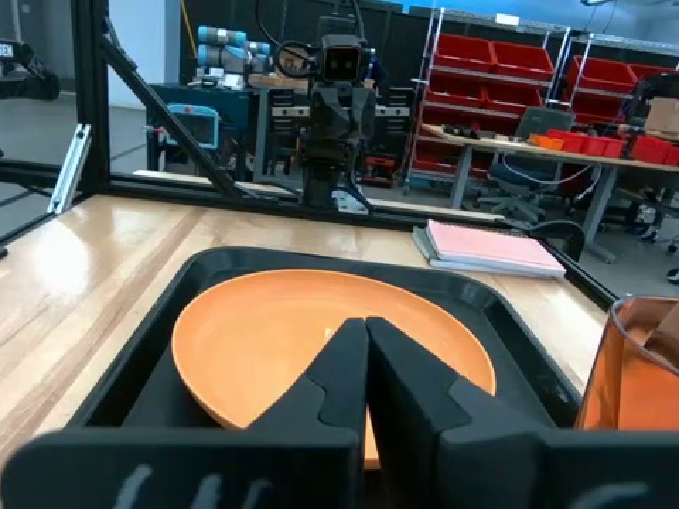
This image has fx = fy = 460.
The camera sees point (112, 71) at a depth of 68.5 cm.
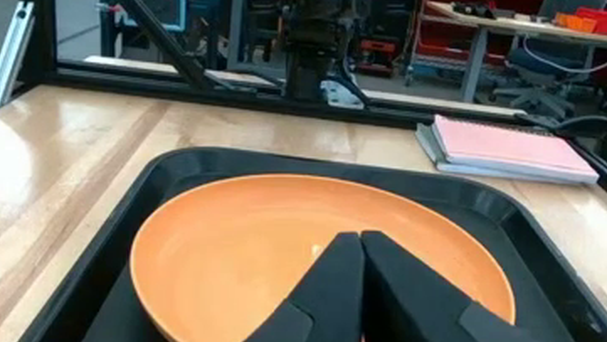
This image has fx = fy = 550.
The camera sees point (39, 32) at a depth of 70.6 cm.
